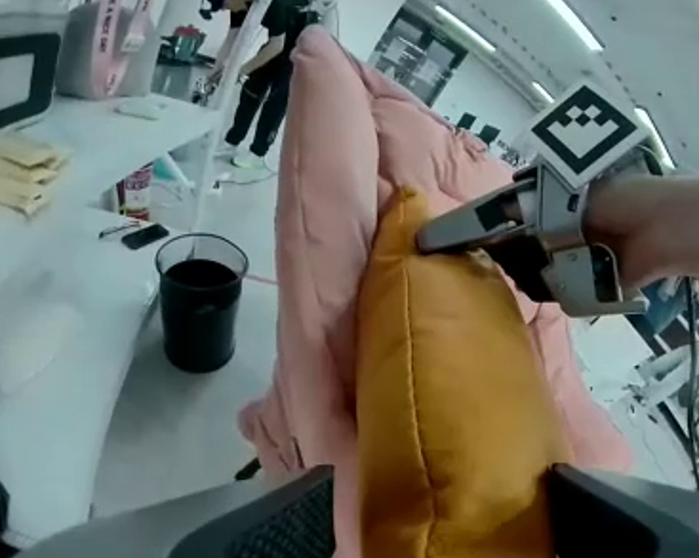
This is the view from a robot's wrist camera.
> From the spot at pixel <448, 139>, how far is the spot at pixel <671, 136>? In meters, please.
4.798
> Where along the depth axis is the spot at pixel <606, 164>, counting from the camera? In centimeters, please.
12.2
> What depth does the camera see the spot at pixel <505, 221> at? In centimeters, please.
19.7
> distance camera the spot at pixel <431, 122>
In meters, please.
0.379
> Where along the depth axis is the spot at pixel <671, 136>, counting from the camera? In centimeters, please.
219.9
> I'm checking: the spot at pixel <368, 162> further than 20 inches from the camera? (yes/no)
no
